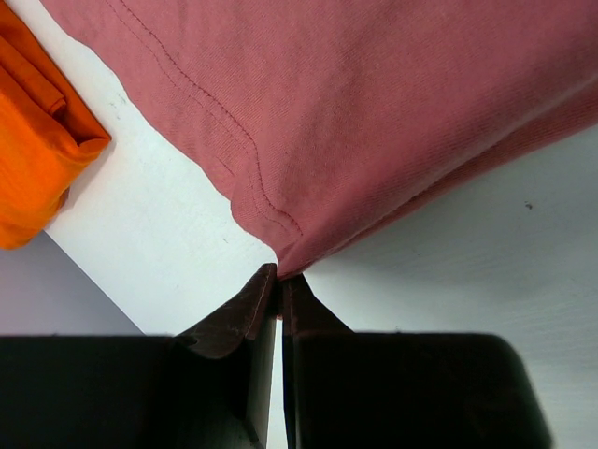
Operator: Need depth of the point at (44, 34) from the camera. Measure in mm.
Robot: 171 mm.
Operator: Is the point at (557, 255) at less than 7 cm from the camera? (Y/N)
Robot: N.
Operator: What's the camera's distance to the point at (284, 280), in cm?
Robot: 12.4 cm.
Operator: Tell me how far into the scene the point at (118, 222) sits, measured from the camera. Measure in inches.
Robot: 9.6 in.
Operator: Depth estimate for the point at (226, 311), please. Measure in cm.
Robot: 9.5 cm.
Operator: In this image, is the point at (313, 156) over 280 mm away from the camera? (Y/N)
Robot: N.
